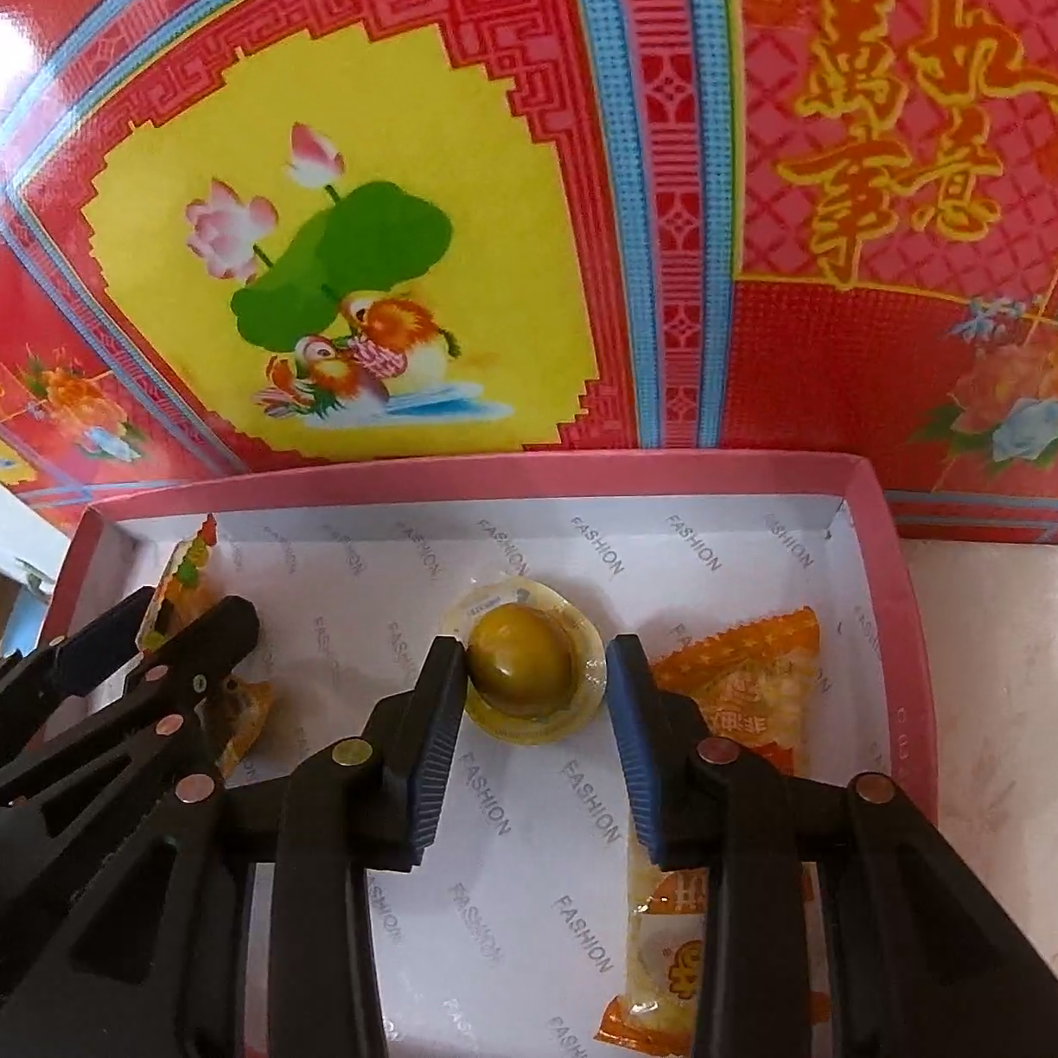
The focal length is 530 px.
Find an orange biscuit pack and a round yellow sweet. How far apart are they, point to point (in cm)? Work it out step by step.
Orange biscuit pack: pixel (747, 677), depth ≈ 11.2 cm
Round yellow sweet: pixel (521, 661), depth ≈ 11.6 cm
Gap across the image ≈ 5.2 cm
Depth gap = 11.6 − 11.2 = 0.4 cm
Total distance = √(gap across the image² + depth gap²) = √(5.2² + 0.4²) = 5.2 cm
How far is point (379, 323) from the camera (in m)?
0.099
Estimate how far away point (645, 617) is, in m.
0.132
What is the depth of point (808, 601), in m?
0.125
